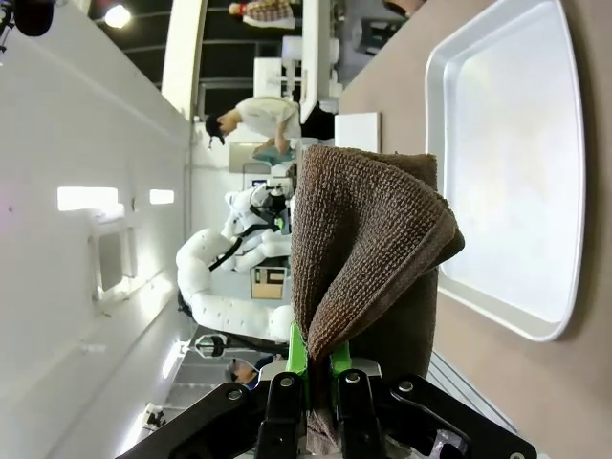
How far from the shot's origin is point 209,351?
2.426 m

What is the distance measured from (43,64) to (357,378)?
2.640 m

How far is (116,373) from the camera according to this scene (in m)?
2.906

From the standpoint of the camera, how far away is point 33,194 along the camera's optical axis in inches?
70.98

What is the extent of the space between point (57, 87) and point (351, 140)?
2.326 metres

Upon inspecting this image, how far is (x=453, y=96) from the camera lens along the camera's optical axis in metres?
0.452

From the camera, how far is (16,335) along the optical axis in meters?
1.556

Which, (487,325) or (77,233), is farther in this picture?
(77,233)

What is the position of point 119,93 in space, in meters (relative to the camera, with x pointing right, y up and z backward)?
(-1.849, 1.406, -2.910)

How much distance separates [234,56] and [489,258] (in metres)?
6.348

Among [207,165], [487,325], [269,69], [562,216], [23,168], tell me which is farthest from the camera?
[207,165]

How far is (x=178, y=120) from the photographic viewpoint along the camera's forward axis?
498.6 centimetres

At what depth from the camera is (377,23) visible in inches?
94.21

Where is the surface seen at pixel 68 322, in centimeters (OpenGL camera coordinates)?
(-183.2, -66.7, -219.8)

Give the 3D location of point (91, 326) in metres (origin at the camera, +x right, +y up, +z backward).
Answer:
(-1.857, -0.781, -2.555)

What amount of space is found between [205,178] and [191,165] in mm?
327

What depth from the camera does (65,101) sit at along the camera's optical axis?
2.036 meters

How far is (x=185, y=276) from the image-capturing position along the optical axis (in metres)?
1.067

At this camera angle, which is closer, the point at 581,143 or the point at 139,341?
the point at 581,143

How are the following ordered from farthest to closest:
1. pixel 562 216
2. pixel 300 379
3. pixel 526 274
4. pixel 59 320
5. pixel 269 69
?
pixel 269 69 → pixel 59 320 → pixel 526 274 → pixel 562 216 → pixel 300 379

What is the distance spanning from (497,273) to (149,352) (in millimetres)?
4336

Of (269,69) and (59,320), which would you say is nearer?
(59,320)

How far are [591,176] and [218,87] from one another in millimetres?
6332
